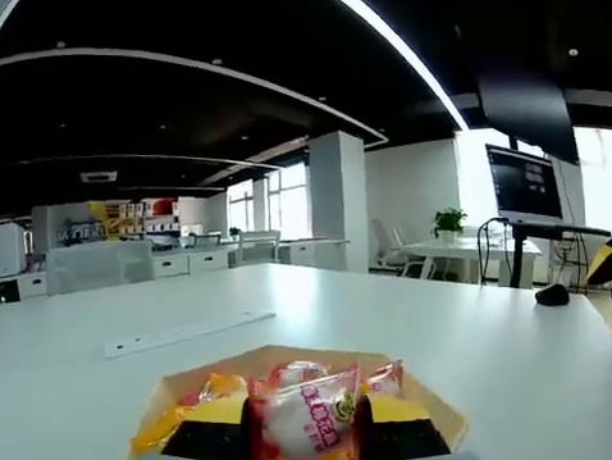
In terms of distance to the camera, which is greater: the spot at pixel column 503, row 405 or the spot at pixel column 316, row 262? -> spot at pixel column 316, row 262
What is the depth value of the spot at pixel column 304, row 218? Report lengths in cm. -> 529
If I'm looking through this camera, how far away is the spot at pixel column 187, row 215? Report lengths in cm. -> 619
